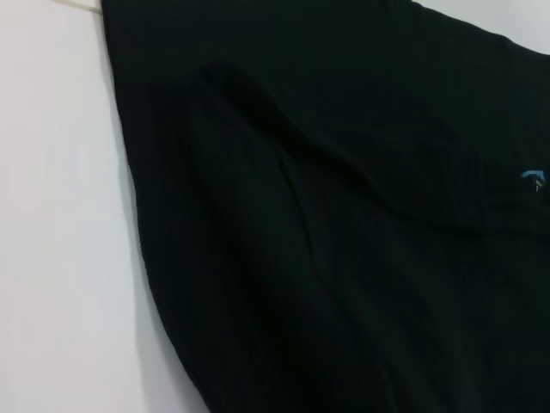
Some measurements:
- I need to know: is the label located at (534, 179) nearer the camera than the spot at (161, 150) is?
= no
